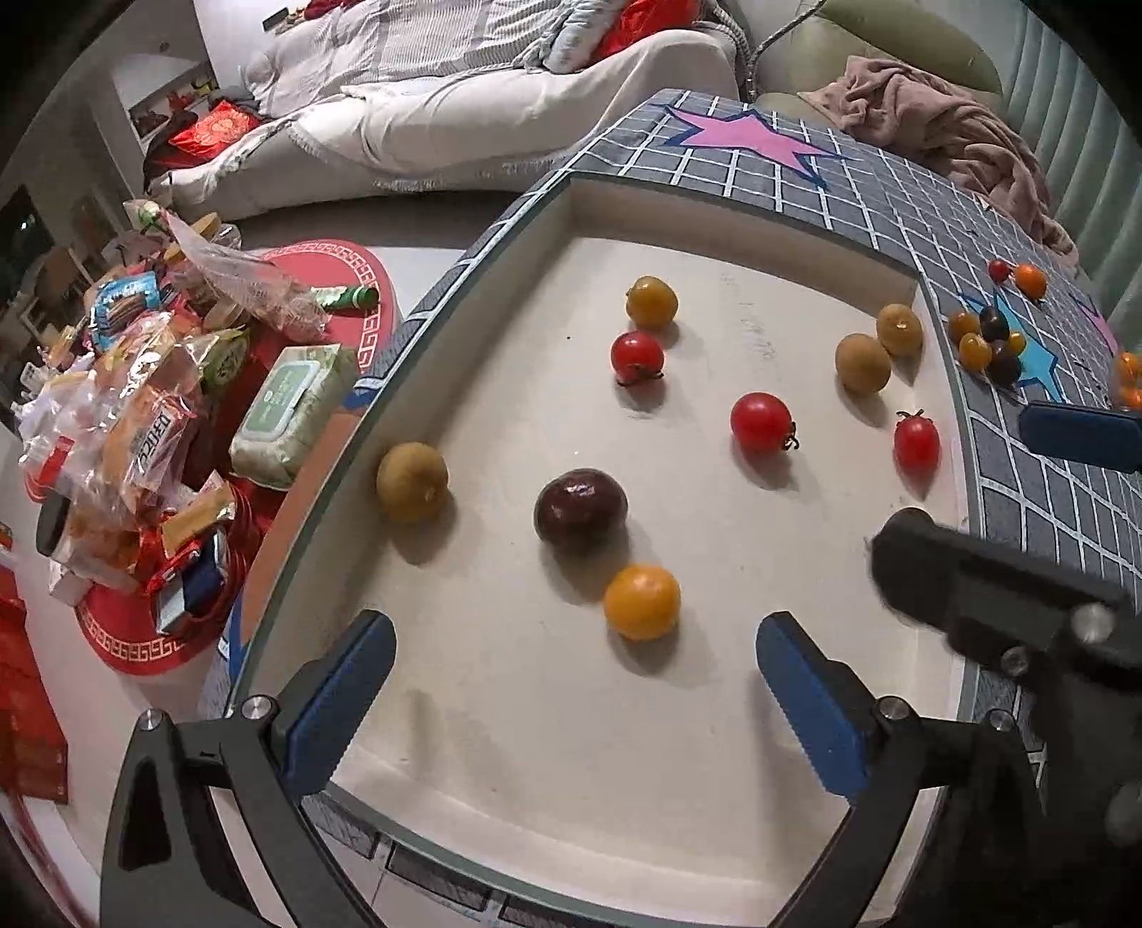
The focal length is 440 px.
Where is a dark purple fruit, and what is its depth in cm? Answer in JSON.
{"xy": [580, 511], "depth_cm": 12.1}
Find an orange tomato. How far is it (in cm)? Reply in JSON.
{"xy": [641, 602], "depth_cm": 11.4}
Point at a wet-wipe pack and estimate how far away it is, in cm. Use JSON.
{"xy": [293, 407], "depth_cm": 34.5}
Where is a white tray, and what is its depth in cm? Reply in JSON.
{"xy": [714, 821], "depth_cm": 9.9}
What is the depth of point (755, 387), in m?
0.165
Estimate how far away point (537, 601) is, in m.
0.132
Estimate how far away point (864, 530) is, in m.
0.137
